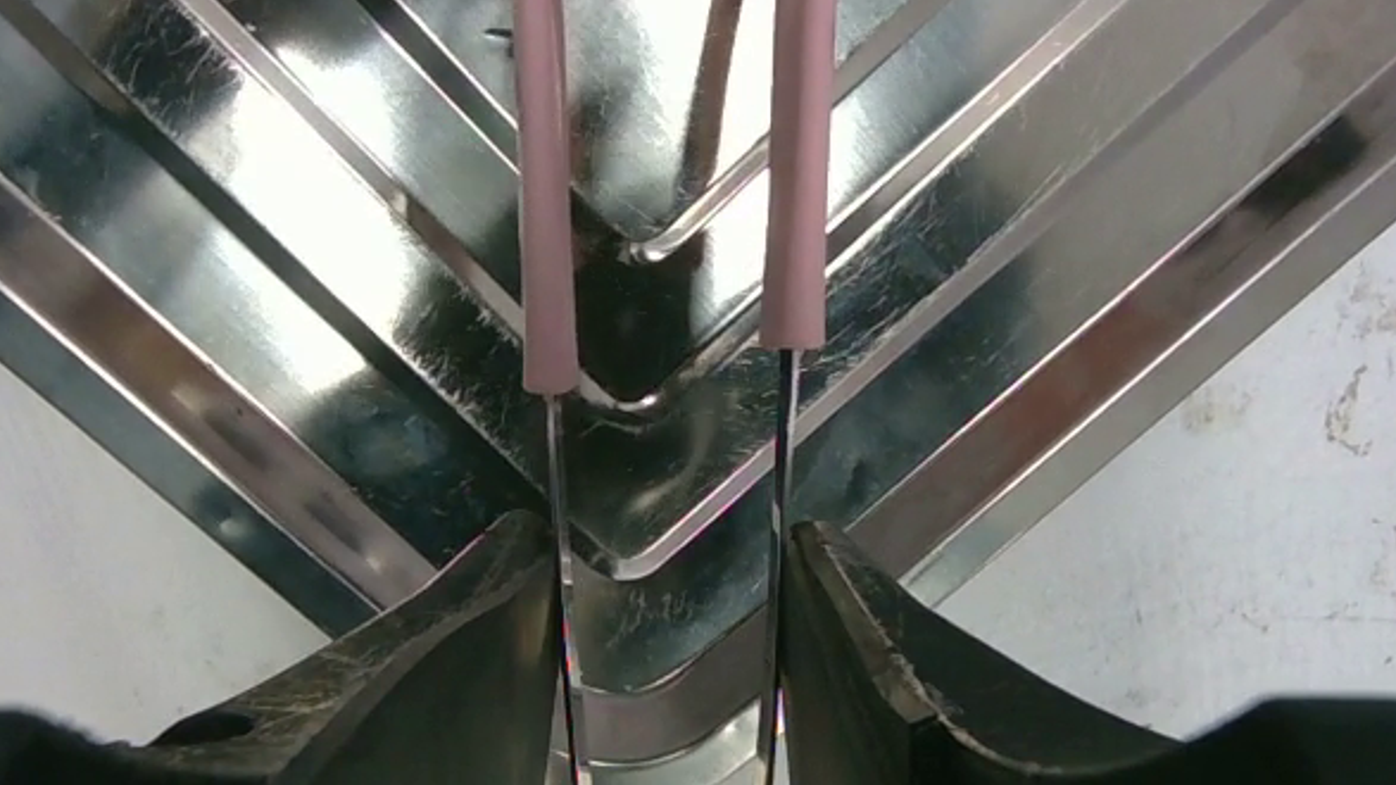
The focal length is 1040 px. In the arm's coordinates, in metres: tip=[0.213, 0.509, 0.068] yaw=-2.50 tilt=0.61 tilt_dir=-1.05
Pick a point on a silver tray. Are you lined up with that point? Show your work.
Silver tray: at (110, 63)
Spot straight below the gripper: (647, 433)
Gap right in the picture ~ -0.090 m
Gap up in the picture ~ 0.067 m
Picture right, in the arm's axes = (cos(yaw), sin(yaw)) = (cos(-2.50), sin(-2.50)) = (-0.801, -0.598)
Picture up, in the arm's axes = (-sin(yaw), cos(yaw)) = (0.598, -0.801)
Move = gap right * picture right + gap up * picture up = -0.090 * (-0.801, -0.598) + 0.067 * (0.598, -0.801) = (0.112, 0.000) m
Target = tip + move = (0.213, 0.509) + (0.112, 0.000) = (0.325, 0.509) m
Distance to move = sqrt(0.112**2 + 0.000**2) = 0.112 m
Lined up (within 0.02 m)? 0.112 >= 0.02, so no
